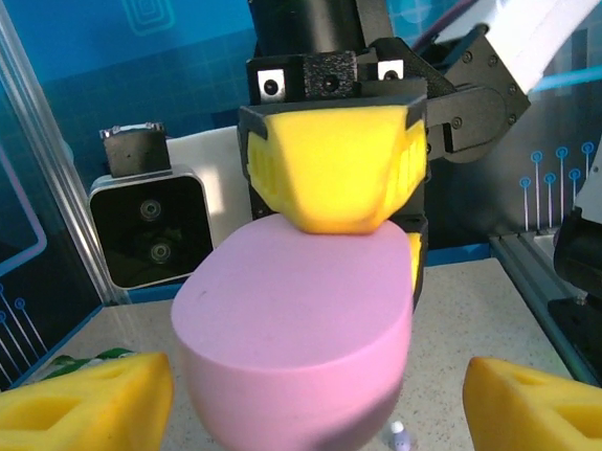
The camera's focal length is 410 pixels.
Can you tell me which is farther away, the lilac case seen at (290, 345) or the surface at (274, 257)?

The surface at (274, 257)

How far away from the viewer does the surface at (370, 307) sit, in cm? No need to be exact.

6 centimeters

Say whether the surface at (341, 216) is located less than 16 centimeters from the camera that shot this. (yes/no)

Yes

